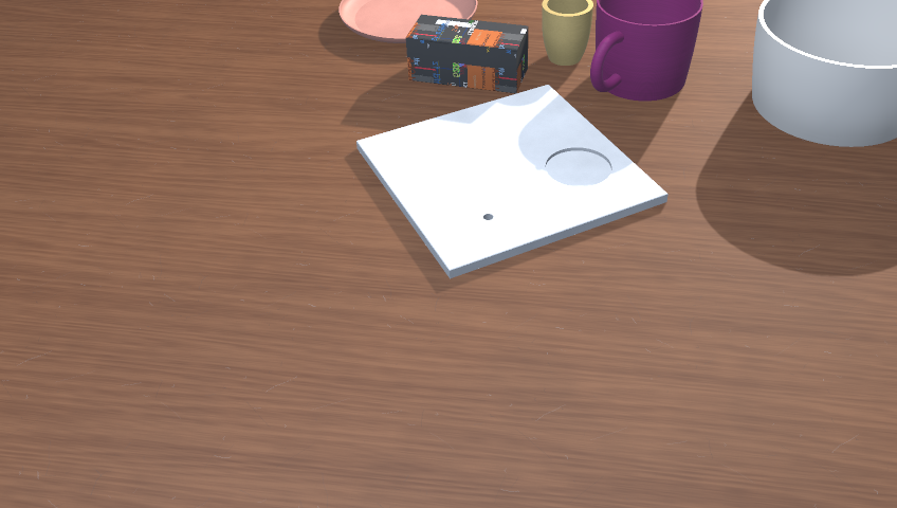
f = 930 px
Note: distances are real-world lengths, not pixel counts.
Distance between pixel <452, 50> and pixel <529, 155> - 14.1 centimeters
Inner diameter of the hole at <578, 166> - 5.3 centimeters
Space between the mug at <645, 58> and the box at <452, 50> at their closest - 6.0 centimeters
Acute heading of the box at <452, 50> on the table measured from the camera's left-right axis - 17 degrees
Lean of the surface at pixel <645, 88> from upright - 6 degrees
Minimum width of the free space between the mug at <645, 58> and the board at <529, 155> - 2.4 centimeters
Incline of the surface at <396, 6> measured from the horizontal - 0 degrees
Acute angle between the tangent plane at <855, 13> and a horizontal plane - 85 degrees
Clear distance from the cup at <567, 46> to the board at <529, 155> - 4.4 centimeters
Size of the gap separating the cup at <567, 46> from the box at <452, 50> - 1.9 centimeters
